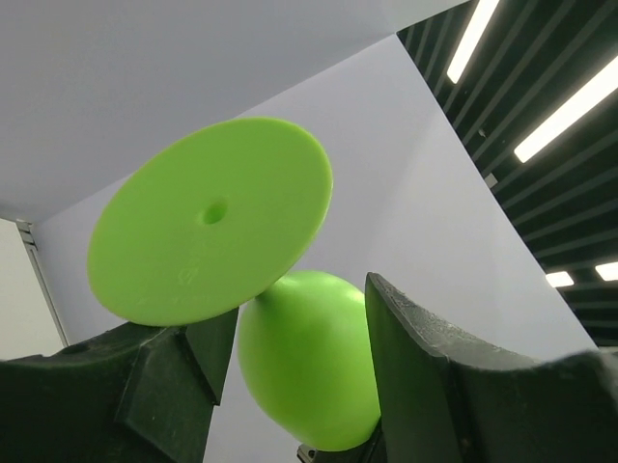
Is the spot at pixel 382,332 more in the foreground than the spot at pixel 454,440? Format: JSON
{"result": false}
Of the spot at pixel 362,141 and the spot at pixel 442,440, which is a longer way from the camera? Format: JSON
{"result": "spot at pixel 362,141"}
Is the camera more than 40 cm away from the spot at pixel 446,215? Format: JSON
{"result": true}
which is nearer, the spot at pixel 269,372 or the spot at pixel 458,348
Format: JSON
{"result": "spot at pixel 458,348"}
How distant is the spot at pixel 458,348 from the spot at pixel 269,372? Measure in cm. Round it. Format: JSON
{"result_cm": 10}
